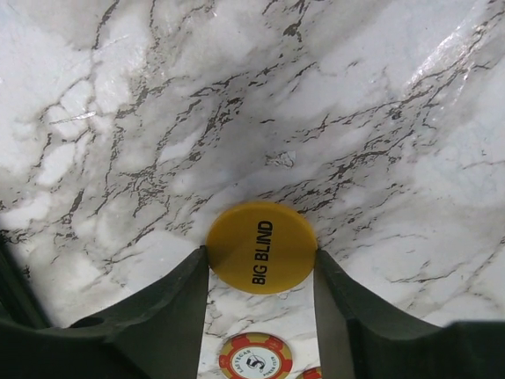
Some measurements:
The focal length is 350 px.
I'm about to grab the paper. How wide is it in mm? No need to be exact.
I don't see any paper in this image.

